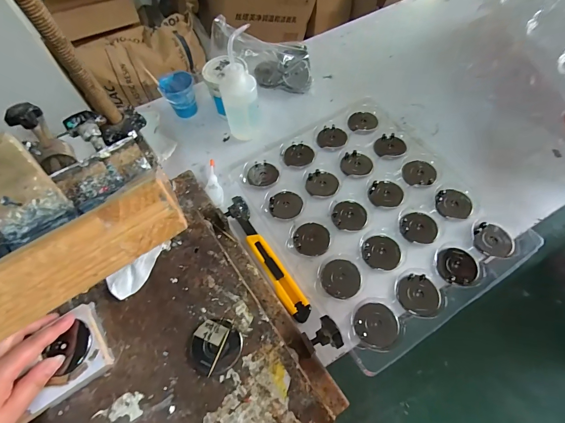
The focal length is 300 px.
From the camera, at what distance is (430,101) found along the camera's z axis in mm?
593

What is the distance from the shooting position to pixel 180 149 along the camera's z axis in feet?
1.896

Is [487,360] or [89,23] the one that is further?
[89,23]

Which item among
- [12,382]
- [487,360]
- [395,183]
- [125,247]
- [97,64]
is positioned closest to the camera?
[125,247]

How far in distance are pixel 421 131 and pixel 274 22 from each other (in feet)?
4.296

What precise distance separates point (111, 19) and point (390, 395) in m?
1.872

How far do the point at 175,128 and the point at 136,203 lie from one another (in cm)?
53.2

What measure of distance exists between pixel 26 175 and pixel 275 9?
5.143 feet

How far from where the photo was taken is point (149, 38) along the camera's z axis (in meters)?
1.402

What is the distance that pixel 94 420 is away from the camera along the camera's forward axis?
1.013 ft

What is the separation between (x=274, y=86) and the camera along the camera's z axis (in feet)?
2.139

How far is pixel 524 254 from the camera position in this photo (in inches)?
16.84

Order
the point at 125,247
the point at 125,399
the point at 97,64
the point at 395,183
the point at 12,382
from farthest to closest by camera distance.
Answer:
the point at 97,64 → the point at 395,183 → the point at 125,399 → the point at 12,382 → the point at 125,247

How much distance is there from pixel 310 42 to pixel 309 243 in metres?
0.526

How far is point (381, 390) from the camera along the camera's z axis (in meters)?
0.922

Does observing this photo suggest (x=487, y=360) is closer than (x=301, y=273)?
No

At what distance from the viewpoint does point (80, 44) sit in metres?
1.333

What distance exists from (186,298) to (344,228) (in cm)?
25.1

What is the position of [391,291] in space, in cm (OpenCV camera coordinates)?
(14.8, 11.0, 41.5)

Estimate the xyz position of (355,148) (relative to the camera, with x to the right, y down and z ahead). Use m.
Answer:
(0.131, -0.113, 0.547)

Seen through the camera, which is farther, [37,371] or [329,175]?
[329,175]

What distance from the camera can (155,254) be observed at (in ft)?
1.272

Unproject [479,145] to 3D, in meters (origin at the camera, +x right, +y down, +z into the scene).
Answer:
(0.343, -0.116, 0.529)
